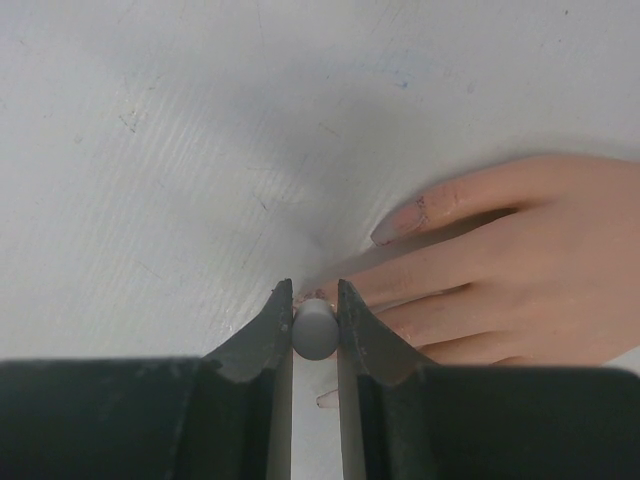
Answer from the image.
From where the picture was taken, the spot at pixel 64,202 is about 0.171m away.
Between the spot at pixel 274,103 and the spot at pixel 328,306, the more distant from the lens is the spot at pixel 274,103.
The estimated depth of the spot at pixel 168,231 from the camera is 0.173m.
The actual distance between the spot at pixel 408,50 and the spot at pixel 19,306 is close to 0.208m.
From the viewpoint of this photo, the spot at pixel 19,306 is 0.179m away.
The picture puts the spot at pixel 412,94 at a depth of 0.164m.
